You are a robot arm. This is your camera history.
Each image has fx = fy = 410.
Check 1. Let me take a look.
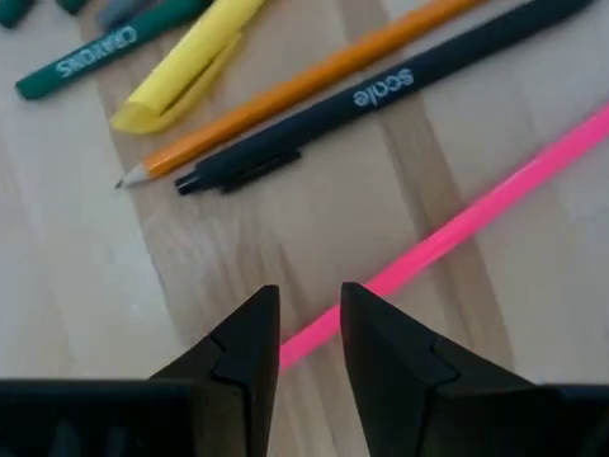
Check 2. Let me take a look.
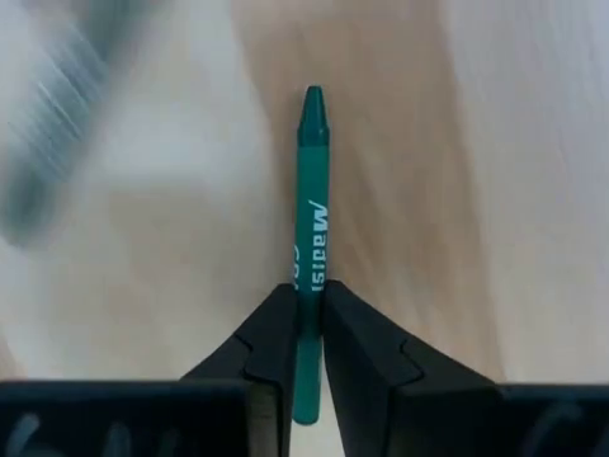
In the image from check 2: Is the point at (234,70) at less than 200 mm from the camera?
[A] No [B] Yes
[B]
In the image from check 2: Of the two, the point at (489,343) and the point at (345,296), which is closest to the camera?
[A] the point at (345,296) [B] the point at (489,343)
[A]
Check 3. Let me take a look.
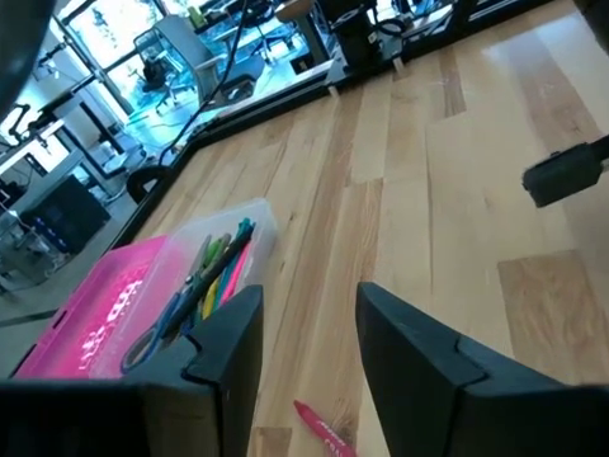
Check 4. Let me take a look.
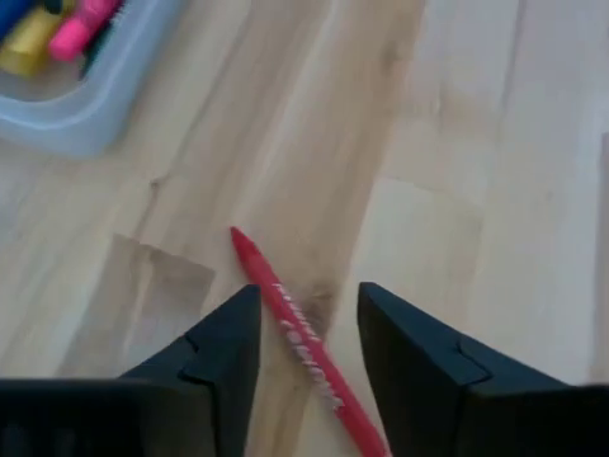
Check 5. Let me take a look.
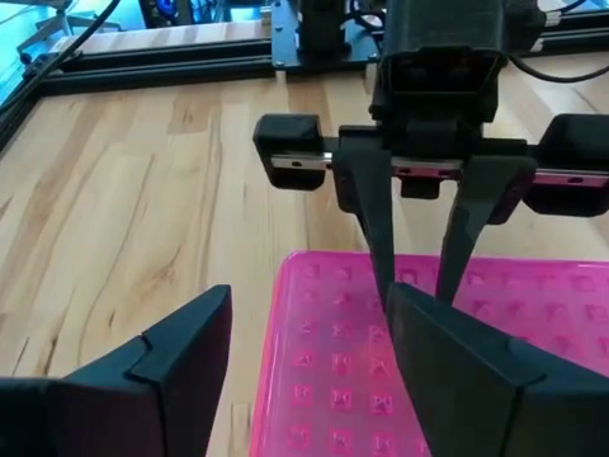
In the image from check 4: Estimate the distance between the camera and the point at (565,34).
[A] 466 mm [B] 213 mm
[B]
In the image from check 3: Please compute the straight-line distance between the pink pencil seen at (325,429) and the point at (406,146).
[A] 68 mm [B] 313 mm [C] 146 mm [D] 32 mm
[B]
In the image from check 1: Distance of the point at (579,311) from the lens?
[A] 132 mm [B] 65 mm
[A]
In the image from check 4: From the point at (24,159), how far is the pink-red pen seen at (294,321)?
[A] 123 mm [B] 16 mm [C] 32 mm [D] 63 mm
[A]
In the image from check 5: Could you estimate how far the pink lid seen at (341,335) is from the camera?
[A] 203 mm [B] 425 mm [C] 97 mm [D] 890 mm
[A]
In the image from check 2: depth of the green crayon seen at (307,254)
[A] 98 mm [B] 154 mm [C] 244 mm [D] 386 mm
[A]
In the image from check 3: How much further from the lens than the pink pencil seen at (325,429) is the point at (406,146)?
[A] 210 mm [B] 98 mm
[A]
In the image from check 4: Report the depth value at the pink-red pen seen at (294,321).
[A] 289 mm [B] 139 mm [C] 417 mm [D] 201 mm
[B]
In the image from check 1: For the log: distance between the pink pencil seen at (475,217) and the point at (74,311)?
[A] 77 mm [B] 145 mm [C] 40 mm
[B]
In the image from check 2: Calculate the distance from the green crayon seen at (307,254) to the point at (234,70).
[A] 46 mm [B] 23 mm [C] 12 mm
[A]
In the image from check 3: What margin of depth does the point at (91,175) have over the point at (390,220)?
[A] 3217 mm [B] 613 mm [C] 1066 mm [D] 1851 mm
[A]
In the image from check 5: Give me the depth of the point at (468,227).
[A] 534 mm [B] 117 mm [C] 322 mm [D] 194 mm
[D]
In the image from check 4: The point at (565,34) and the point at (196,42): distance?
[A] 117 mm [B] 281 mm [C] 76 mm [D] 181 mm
[D]
